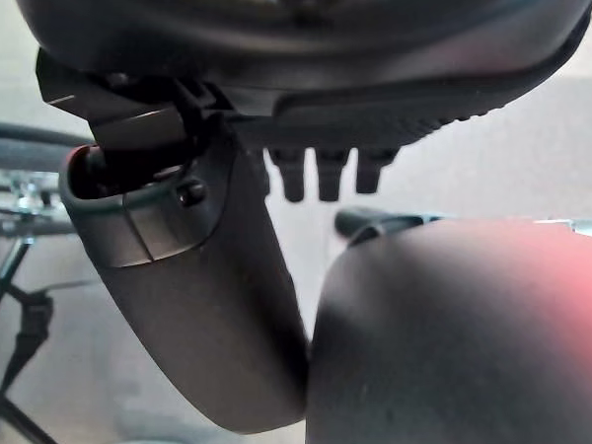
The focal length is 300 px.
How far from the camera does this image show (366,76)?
0.162 ft

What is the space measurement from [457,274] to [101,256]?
80mm

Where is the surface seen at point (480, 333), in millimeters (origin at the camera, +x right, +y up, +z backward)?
(37, -23, -58)

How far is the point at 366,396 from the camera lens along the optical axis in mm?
64

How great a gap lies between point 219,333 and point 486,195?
2.254ft

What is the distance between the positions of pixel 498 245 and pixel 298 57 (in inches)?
2.54

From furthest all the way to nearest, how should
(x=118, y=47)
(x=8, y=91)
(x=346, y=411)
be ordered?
(x=8, y=91), (x=346, y=411), (x=118, y=47)

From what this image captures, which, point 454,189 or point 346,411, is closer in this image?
point 346,411

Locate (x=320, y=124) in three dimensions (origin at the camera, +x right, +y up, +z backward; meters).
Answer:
(0.006, 0.022, -0.069)

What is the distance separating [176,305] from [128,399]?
2.150ft

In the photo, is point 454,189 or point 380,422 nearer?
point 380,422

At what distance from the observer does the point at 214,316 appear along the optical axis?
0.070m

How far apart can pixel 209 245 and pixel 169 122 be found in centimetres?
2.4

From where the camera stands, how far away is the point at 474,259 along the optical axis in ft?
0.237

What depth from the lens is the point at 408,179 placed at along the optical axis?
0.618m

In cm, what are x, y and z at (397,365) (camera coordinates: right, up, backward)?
(2.2, -3.2, -6.4)

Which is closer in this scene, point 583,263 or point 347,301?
point 583,263

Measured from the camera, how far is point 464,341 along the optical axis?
0.059 meters

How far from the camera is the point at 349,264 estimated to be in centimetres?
9.4

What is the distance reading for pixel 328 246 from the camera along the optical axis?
0.554 meters

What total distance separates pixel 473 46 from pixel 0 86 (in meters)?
0.786

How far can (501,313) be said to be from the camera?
5.9 centimetres

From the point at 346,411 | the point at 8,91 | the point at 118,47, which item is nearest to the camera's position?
the point at 118,47
